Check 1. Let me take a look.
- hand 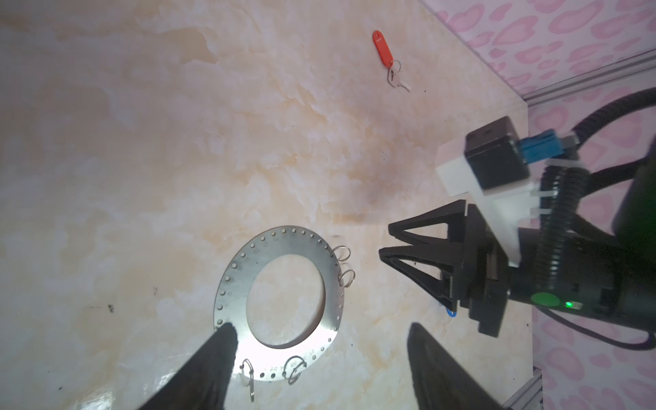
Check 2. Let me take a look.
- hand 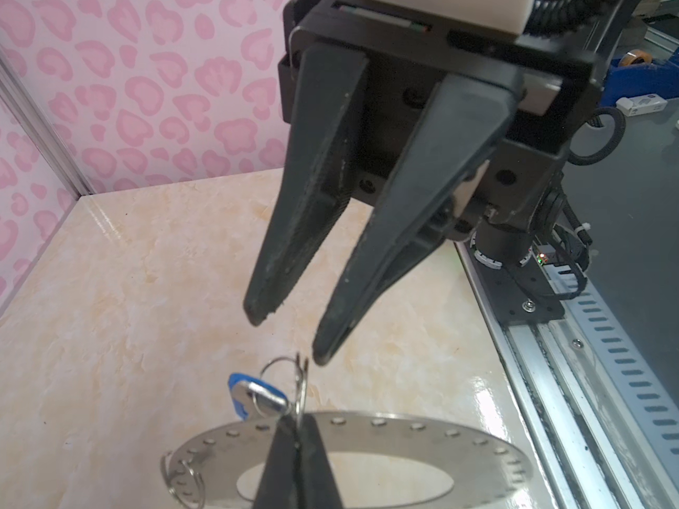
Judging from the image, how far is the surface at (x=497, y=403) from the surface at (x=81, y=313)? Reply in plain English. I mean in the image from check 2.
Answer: The distance of the surface at (x=497, y=403) from the surface at (x=81, y=313) is about 0.56 metres.
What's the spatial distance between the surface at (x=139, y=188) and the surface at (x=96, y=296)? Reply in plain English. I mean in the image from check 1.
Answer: The surface at (x=139, y=188) and the surface at (x=96, y=296) sit about 0.07 metres from each other.
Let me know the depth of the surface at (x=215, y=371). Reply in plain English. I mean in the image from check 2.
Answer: Measured from the camera, the surface at (x=215, y=371) is 0.42 metres away.
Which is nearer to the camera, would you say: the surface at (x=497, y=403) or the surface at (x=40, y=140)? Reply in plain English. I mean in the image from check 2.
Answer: Between the surface at (x=497, y=403) and the surface at (x=40, y=140), the lens is nearest to the surface at (x=497, y=403).
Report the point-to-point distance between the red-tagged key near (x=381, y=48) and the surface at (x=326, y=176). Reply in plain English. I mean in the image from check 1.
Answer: The red-tagged key near (x=381, y=48) and the surface at (x=326, y=176) sit about 0.20 metres from each other.
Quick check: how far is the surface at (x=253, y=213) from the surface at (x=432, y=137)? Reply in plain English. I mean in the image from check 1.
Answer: The surface at (x=432, y=137) lies at a distance from the surface at (x=253, y=213) of about 0.33 metres.
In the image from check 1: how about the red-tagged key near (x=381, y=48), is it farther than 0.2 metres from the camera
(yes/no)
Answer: Yes
